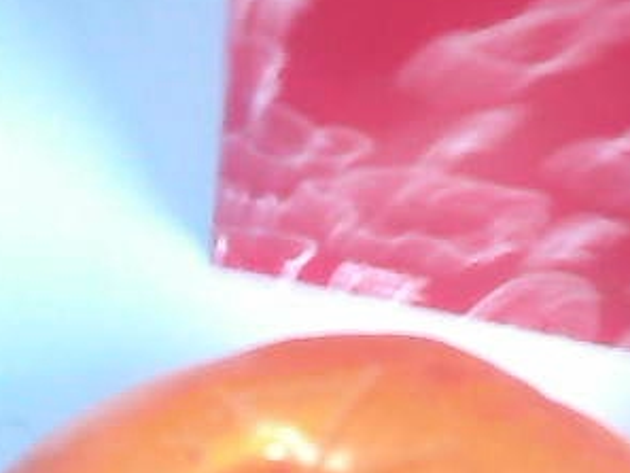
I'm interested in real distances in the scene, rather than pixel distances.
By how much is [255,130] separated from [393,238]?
0.029 metres

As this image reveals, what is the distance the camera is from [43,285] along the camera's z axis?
0.147m

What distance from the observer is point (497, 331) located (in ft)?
0.504

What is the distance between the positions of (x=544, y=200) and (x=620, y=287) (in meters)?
0.027

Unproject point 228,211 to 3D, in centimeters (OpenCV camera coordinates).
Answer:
(-1.1, -0.3, 13.0)

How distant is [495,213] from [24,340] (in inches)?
2.85

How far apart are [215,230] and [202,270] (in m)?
0.014

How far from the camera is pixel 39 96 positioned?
153 mm

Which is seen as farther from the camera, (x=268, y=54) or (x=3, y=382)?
(x=3, y=382)

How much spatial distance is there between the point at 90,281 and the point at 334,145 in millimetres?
56

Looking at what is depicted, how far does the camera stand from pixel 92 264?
0.488ft

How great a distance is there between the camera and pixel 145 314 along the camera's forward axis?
14.8cm

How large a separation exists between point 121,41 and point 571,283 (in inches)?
3.10

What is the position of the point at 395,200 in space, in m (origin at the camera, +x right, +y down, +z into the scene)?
(0.010, -0.004, 0.117)

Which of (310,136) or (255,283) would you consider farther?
(255,283)

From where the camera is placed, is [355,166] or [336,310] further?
[336,310]

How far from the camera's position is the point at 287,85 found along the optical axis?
0.320 feet

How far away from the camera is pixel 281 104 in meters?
0.101

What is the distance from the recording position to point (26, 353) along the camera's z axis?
0.476 ft

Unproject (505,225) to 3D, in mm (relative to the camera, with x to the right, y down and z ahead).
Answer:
(24, -1, 117)

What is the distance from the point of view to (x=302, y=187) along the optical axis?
11.9 cm
